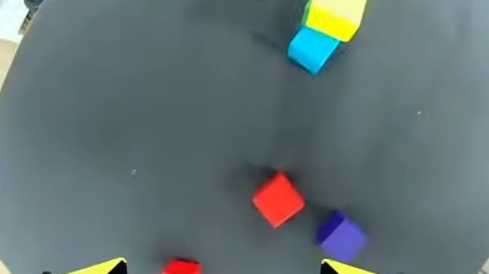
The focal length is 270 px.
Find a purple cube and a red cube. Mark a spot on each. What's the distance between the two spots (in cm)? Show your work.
Purple cube: pixel (340, 236), depth: about 19.4 cm
Red cube: pixel (278, 199), depth: about 20.0 cm
Difference across the image: about 6.1 cm
Depth difference = 20.0 - 19.4 = 0.6 cm
Straight-line distance = sqrt(difference across the image^2 + depth difference^2) = sqrt(6.1^2 + 0.6^2) = 6.1 cm
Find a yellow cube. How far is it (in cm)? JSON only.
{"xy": [337, 6], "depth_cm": 11.9}
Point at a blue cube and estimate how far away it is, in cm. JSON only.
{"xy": [312, 47], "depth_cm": 17.9}
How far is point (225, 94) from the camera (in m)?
0.226
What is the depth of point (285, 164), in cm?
22.3
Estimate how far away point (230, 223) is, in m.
0.240
